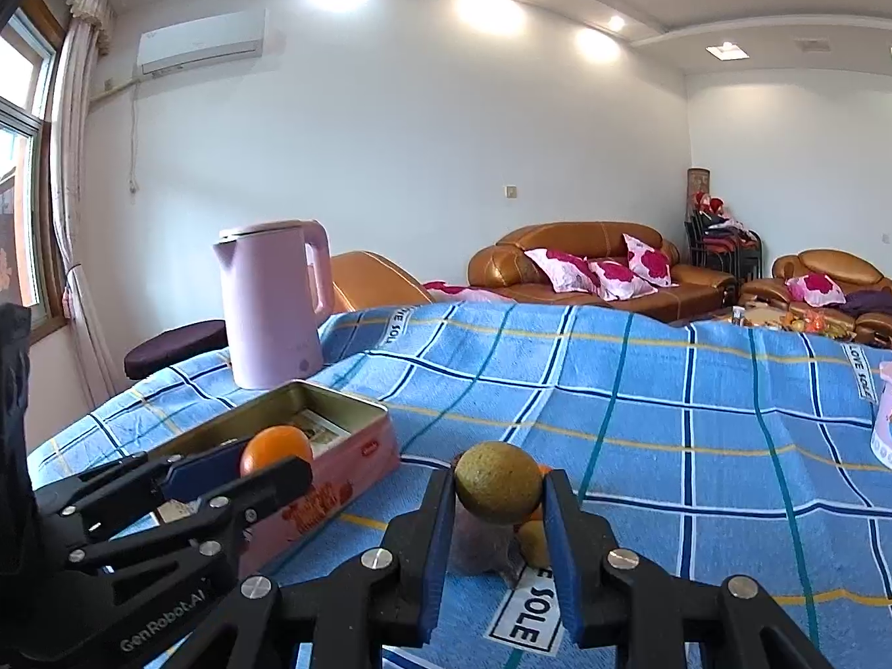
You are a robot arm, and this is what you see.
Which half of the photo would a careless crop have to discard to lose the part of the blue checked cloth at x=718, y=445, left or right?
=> right
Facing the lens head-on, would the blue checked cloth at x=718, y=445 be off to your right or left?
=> left
